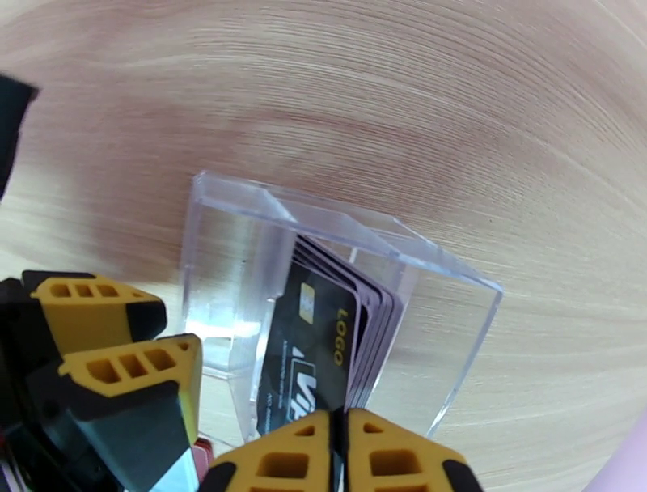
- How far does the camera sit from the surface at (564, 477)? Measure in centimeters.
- 25 centimeters, roughly.
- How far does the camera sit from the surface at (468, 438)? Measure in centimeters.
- 20 centimeters, roughly.
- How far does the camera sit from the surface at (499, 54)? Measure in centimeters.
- 13 centimeters, roughly.
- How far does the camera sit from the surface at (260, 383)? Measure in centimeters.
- 13 centimeters, roughly.
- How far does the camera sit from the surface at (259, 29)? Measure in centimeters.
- 12 centimeters, roughly.
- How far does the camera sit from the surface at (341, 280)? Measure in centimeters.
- 10 centimeters, roughly.
